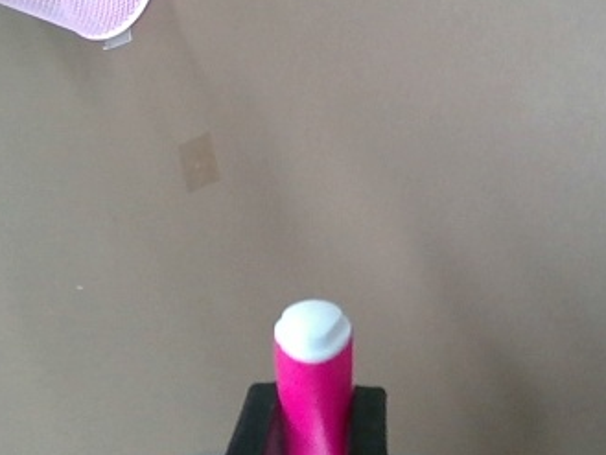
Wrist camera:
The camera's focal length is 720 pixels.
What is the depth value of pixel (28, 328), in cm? 47.6 centimetres or so.
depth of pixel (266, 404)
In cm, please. That's 15.4 centimetres.
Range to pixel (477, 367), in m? Maybe 0.335 metres.
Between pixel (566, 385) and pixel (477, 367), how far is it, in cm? The distance is about 4.1 centimetres.
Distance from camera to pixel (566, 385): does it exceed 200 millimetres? yes
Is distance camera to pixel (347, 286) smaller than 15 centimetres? no
